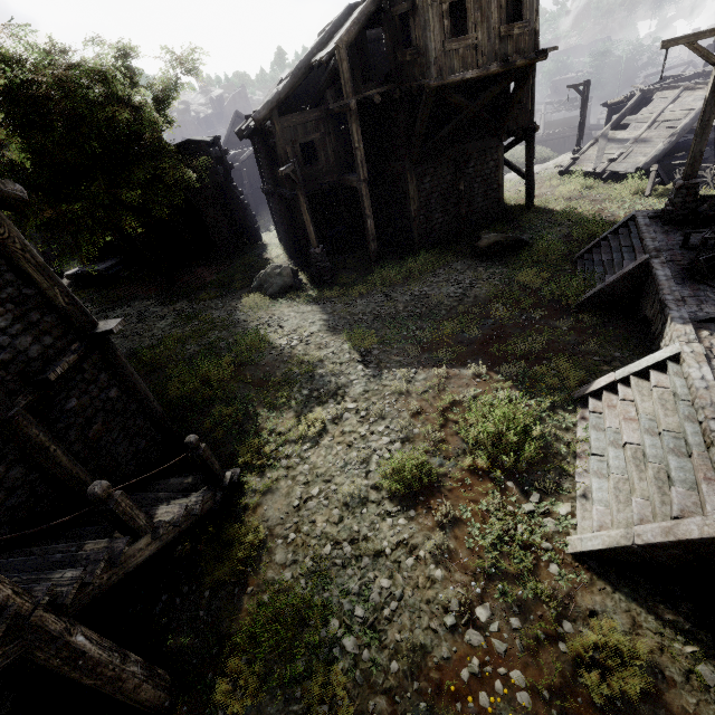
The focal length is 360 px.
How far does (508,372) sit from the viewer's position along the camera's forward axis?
9.54 meters

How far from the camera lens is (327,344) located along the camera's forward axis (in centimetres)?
1231

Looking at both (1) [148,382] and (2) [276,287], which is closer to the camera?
(1) [148,382]

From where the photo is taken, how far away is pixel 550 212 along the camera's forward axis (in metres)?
18.4

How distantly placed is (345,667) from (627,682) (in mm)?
3667

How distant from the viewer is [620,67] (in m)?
51.9

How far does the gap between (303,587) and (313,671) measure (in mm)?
1199

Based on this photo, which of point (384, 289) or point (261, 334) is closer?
point (261, 334)

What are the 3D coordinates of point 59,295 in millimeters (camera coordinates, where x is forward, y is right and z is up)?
(7039, -5862, 1221)

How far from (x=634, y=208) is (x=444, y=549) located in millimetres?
18559

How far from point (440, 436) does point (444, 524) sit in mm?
2120

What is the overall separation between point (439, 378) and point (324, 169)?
12372 mm

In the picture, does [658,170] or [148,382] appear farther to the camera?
[658,170]

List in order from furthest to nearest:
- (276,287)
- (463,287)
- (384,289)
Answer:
(276,287) > (384,289) > (463,287)

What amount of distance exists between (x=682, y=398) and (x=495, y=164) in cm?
1507

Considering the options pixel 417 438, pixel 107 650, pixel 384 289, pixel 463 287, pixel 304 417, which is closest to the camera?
pixel 107 650

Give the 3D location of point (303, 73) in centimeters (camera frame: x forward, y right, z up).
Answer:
(1469, -223, 1168)

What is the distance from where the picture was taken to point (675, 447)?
18.7 feet

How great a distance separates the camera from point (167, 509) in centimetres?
631

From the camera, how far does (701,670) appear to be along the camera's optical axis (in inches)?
175

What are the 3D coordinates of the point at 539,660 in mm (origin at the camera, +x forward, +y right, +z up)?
(4875, 2476, -4136)

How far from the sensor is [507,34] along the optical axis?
12789 millimetres

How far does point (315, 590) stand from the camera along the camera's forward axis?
6.14 metres
